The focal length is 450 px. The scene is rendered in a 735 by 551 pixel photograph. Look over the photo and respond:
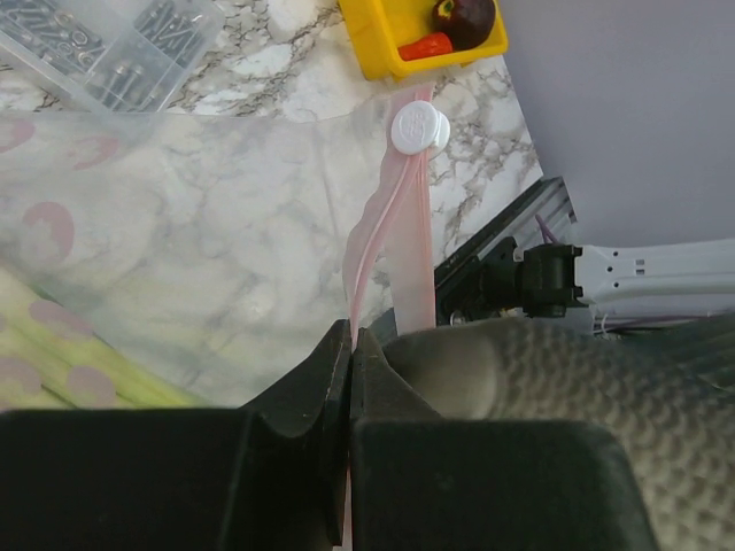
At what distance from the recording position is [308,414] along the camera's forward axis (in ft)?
0.249

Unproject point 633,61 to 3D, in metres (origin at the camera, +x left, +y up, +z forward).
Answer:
(-0.384, 0.321, 0.650)

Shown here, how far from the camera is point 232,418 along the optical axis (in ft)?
0.113

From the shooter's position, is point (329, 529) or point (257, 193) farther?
point (257, 193)

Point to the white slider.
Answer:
(417, 126)

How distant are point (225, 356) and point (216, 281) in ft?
0.216

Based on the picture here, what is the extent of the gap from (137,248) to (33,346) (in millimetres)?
99

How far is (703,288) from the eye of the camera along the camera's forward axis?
0.427 m

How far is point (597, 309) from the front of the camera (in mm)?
878

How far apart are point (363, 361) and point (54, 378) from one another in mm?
282

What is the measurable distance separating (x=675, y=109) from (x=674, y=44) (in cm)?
8.8

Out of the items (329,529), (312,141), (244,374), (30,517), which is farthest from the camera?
(312,141)

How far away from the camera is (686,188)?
688 mm

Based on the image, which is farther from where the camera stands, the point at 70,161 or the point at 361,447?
the point at 70,161

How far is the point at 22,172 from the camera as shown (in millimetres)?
308

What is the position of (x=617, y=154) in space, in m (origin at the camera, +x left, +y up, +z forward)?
(-0.403, 0.207, 0.728)

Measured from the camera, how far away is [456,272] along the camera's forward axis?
1.998 ft

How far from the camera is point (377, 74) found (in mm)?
514
